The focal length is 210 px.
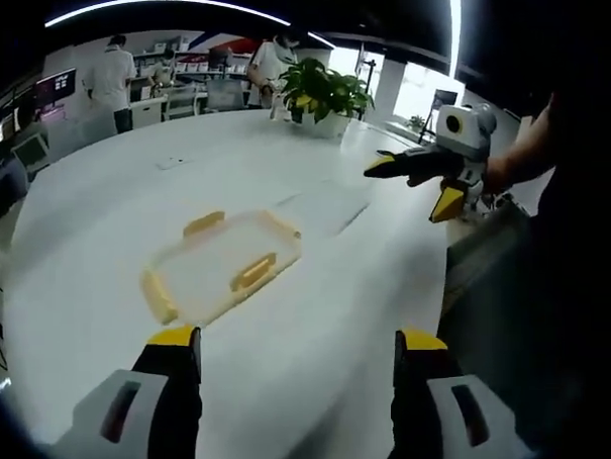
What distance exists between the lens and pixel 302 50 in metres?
4.824

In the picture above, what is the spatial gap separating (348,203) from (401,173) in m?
0.156

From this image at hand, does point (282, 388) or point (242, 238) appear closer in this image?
point (282, 388)

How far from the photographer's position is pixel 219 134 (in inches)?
25.25

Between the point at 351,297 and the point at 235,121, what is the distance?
912mm

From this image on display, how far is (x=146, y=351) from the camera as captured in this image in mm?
65

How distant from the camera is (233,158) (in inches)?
19.10

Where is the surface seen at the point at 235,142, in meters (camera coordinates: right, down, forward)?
(-0.211, -0.267, 0.592)

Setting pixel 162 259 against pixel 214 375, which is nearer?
pixel 214 375

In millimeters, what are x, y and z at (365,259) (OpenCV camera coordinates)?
(83, 41, 290)

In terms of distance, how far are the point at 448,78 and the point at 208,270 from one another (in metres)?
6.149

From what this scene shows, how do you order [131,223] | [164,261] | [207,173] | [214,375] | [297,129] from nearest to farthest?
1. [214,375]
2. [164,261]
3. [131,223]
4. [207,173]
5. [297,129]

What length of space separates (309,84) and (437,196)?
60.0 cm

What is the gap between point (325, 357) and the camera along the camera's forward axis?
6.73 inches

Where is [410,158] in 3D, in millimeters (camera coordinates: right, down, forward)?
(143, -97, 255)

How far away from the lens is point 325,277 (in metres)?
0.250

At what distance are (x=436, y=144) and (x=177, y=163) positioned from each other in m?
0.524

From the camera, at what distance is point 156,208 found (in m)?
0.282

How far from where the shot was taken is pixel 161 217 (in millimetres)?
269

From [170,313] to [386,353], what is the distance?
218 mm

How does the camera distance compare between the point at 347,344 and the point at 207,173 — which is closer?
the point at 347,344

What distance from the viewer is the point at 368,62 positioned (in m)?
1.711

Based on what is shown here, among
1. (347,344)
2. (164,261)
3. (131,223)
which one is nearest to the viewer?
(347,344)
